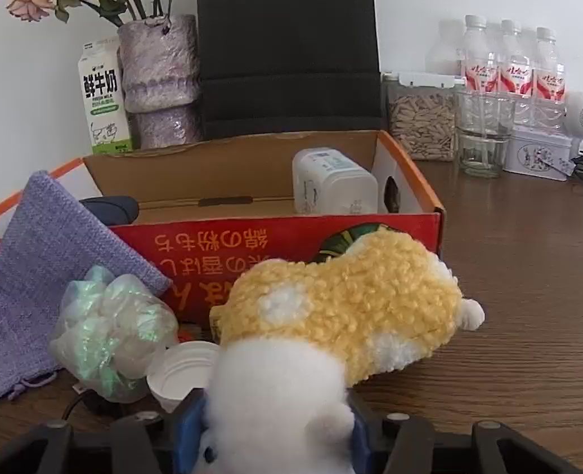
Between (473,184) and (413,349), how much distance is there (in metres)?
0.400

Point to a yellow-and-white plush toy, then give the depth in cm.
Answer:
(346, 308), 14.0 cm

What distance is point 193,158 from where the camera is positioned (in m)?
0.427

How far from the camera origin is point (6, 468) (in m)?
0.059

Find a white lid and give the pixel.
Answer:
[182,376]

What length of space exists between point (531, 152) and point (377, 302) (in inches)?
19.97

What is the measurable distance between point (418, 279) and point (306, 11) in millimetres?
505

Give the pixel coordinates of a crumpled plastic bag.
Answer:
(113, 331)

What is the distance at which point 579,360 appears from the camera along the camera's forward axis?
0.192m

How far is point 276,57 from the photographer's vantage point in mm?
556

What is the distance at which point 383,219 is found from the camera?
0.201 meters

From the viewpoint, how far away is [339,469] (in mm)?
96

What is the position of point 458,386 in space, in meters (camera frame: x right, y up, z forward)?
(0.084, -0.071, 0.187)

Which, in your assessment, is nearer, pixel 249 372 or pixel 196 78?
pixel 249 372

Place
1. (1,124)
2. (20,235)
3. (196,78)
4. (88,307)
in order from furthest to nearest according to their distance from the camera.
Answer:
1. (1,124)
2. (196,78)
3. (20,235)
4. (88,307)

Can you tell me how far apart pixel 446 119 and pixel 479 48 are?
146mm

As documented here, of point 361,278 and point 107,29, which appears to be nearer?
point 361,278

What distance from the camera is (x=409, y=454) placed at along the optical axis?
0.072 m

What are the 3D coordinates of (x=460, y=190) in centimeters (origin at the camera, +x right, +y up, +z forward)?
(19.6, 5.8, 45.9)

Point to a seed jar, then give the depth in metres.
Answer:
[421, 119], 0.555 metres

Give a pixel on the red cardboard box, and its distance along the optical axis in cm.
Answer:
[273, 239], 20.8 cm

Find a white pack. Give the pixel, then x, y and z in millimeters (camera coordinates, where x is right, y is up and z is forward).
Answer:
[332,183], at (28, 37, 289)

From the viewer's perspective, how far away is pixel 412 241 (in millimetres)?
153
